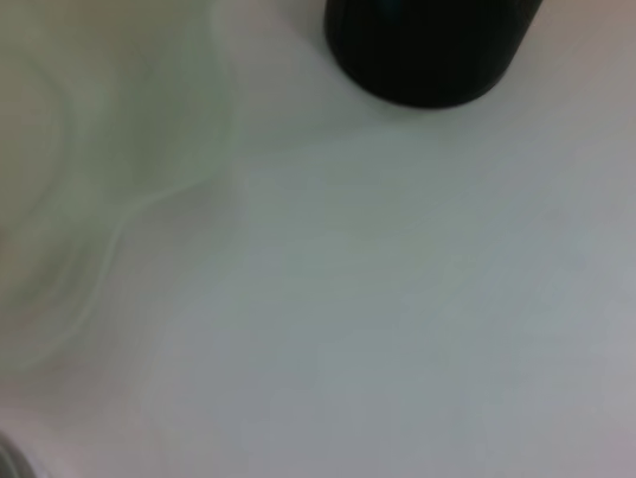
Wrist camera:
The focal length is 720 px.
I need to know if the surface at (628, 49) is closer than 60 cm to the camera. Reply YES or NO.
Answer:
YES.
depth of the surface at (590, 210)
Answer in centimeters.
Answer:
27.6 cm.
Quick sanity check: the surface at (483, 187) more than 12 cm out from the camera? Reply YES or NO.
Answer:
YES.
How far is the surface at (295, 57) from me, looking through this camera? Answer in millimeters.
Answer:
295 mm.
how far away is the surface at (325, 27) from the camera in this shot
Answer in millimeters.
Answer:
296 mm.
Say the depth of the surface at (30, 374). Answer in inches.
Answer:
9.1 in.
